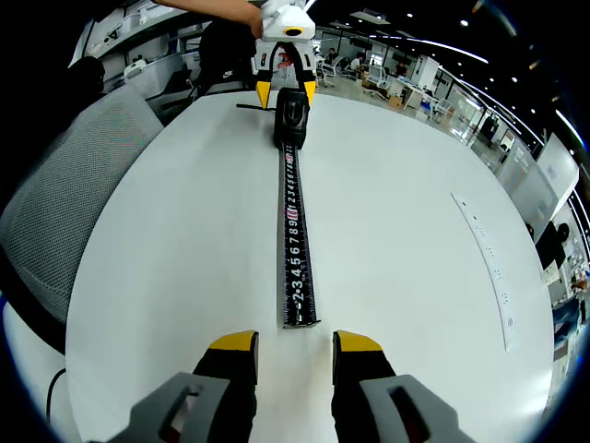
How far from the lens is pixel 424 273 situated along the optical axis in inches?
6.58

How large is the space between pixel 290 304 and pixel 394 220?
0.15 metres

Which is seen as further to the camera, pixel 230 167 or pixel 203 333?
pixel 230 167

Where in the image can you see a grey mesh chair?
[64,212]

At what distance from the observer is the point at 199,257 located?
15.7 centimetres

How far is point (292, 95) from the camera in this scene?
0.731 ft

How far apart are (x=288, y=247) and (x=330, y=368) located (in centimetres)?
10.4

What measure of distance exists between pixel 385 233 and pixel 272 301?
13.1cm

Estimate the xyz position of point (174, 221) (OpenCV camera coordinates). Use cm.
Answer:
(-12.6, -1.4, 17.4)

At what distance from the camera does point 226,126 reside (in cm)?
30.9

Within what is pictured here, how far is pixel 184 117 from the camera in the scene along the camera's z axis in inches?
13.64

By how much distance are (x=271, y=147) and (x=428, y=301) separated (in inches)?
10.79

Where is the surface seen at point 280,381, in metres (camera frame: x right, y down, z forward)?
(-0.011, 0.105, 0.112)

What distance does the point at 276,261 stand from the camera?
0.16 m

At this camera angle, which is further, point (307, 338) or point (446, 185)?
point (446, 185)

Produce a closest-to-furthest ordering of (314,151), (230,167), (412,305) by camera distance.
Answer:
(412,305) < (230,167) < (314,151)

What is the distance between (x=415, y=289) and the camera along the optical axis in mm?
158

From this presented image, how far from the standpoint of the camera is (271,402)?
0.334 ft
